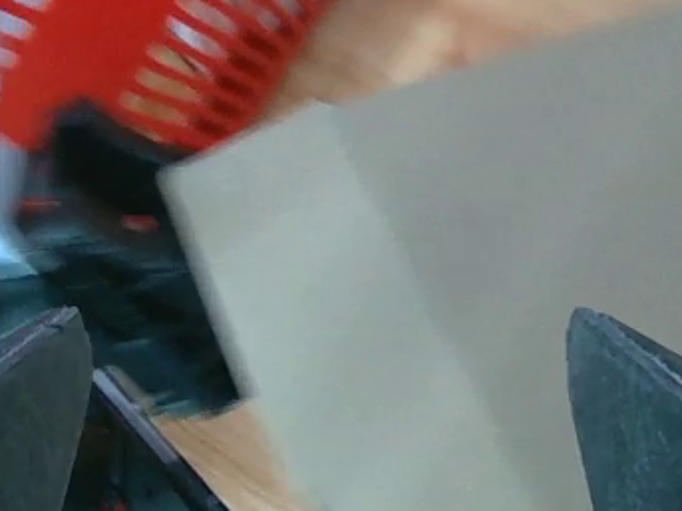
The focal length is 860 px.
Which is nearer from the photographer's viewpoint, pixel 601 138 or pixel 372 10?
pixel 601 138

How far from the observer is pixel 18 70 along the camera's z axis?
15.11 inches

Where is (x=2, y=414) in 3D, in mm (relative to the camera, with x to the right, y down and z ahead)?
(-43, 20, 109)

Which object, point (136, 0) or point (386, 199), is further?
point (136, 0)

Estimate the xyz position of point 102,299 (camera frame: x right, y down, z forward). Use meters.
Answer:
(-0.076, 0.014, 0.271)

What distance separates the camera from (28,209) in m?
0.26

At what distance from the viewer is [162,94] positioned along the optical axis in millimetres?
459

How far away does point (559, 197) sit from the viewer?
0.28 m

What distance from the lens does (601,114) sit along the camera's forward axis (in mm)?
301

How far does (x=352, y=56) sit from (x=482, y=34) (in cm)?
8.3

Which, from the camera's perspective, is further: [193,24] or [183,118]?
[183,118]

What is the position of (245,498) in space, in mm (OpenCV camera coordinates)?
(-56, 141, 500)

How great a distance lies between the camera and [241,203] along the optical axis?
0.921ft

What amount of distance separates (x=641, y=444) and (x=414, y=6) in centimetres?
41.3

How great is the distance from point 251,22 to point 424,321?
10.98 inches

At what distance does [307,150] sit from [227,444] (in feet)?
0.92

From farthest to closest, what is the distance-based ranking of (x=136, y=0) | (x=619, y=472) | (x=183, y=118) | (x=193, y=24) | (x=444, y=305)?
(x=183, y=118) > (x=193, y=24) > (x=136, y=0) > (x=444, y=305) > (x=619, y=472)

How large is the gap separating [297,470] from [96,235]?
9.1cm

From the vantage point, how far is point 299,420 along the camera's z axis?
249 millimetres

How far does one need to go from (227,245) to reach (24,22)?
17.1cm

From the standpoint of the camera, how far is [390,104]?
0.947 ft

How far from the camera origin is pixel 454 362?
24.6 cm

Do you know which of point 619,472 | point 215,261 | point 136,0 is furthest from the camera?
point 136,0
